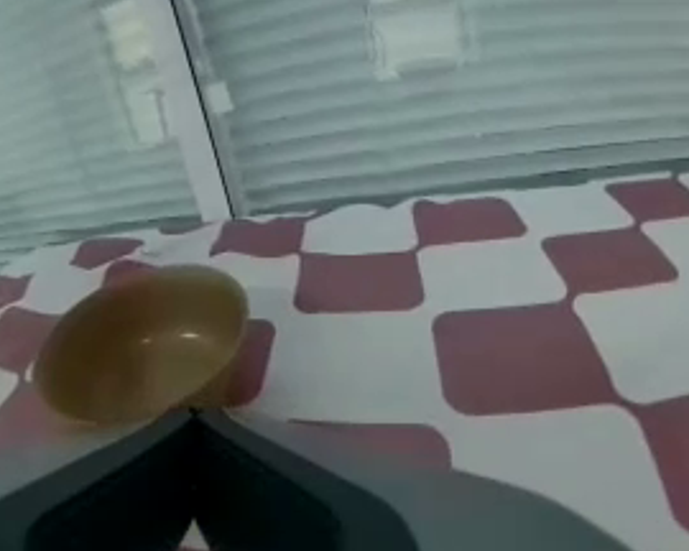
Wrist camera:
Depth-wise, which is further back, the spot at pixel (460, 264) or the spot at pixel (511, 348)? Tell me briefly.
Looks like the spot at pixel (460, 264).

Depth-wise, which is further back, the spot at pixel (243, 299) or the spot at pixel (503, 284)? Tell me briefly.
Looks like the spot at pixel (503, 284).

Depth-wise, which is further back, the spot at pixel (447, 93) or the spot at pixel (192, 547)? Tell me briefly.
Looks like the spot at pixel (447, 93).

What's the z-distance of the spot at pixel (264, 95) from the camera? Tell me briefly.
About 31.2cm from the camera.

